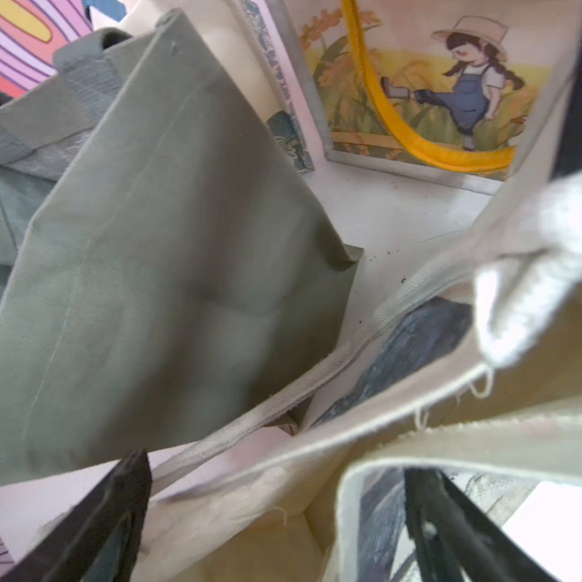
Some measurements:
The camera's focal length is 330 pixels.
After a 9 inches push forward along its pointing axis, is the end effector still shy of the grey-green bag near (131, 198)? (yes/no) no
what's the in-plane offset to the grey-green bag from the tool tip's line
[inches] Round it. Spell it out. three inches left and two inches up
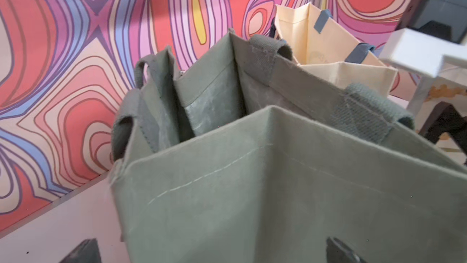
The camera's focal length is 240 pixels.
After a 2 inches push forward along its pointing axis, is the end effector still shy of the grey-green bag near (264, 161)? (yes/no) yes
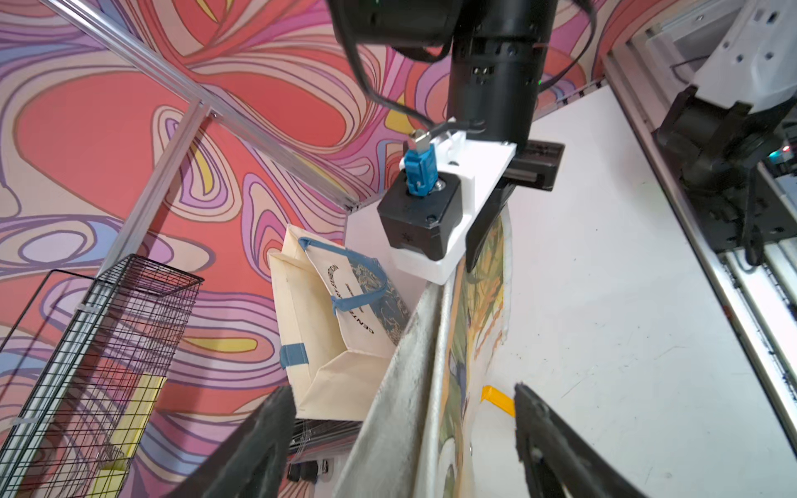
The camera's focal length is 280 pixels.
After a 20 inches push forward along its pointing axis, is the end effector still shy of the bag near (341, 308)? (yes/no) no
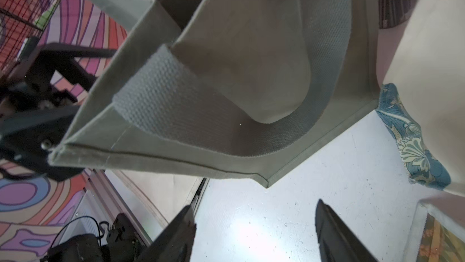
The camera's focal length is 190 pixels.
After a 1 inch push forward along its pointing axis, is the end effector still shy of the canvas bag near (460, 117)? (yes/no) yes
